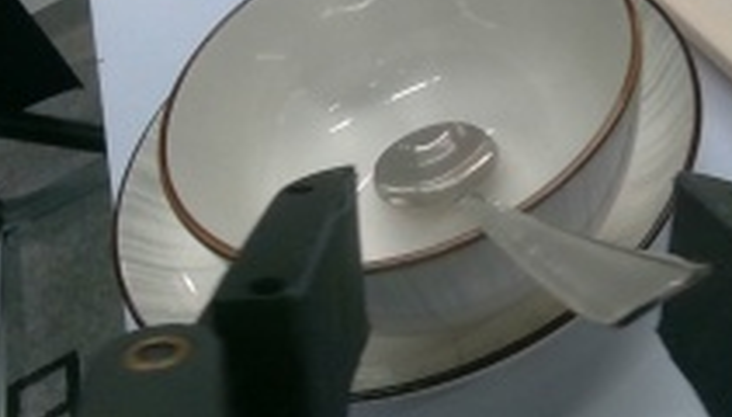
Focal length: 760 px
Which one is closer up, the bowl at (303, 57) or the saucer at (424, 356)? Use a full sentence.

Of the bowl at (303, 57) and the saucer at (424, 356), the lower depth value goes to the saucer.

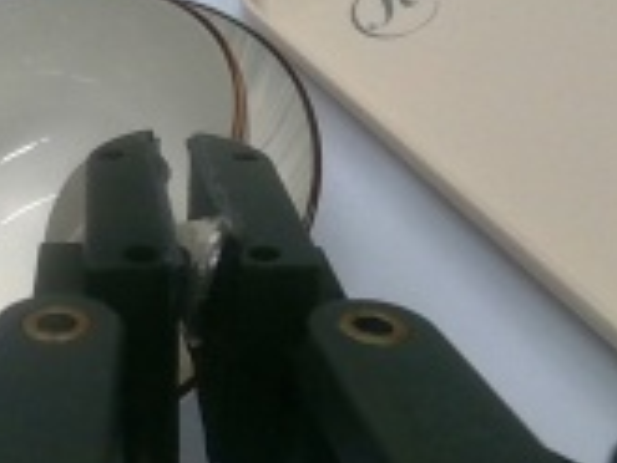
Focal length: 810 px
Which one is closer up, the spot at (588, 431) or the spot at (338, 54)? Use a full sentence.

Of the spot at (588, 431) and the spot at (338, 54), the lower depth value goes to the spot at (588, 431).

